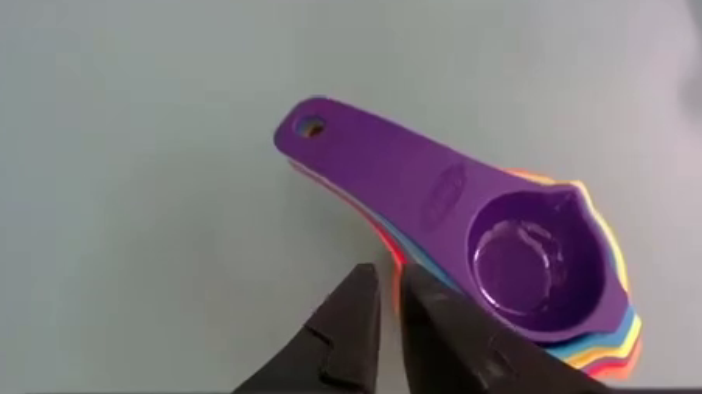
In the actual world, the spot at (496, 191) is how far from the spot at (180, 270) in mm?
approximately 138 millimetres

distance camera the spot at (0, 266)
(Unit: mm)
approximately 214 millimetres

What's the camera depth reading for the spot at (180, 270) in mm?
approximately 224 millimetres

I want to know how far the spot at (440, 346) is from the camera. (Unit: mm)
approximately 74 millimetres

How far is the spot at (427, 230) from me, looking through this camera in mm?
approximately 174 millimetres

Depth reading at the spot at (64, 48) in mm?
approximately 251 millimetres

